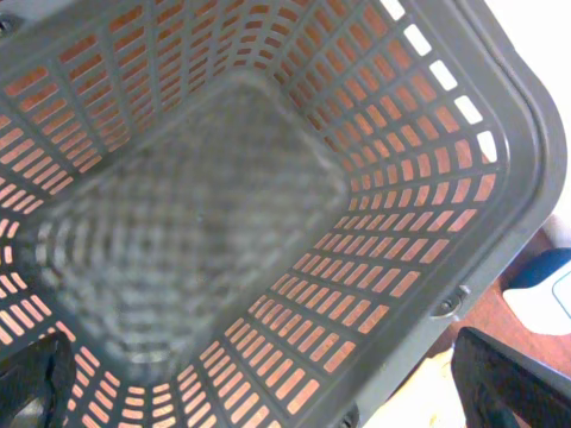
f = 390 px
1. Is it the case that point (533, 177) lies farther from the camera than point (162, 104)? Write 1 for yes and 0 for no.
0
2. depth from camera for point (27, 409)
78 mm
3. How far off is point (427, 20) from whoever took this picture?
293 mm
